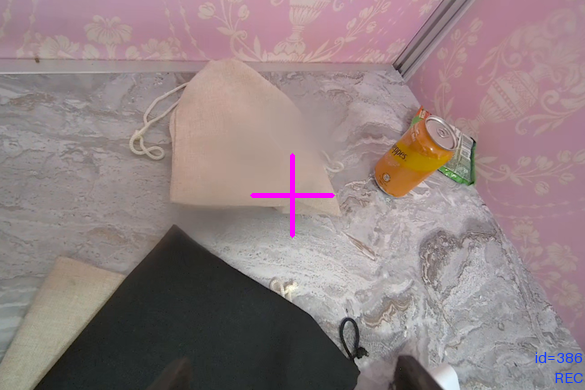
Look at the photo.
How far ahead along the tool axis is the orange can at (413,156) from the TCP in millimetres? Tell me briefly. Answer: Approximately 327 mm.
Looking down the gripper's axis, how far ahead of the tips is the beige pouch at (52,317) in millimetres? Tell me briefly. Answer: Around 118 mm forward.
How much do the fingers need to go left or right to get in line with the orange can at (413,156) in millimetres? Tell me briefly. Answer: 160 mm to the right.
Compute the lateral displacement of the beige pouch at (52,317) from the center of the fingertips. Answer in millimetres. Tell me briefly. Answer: 197 mm to the left, roughly.
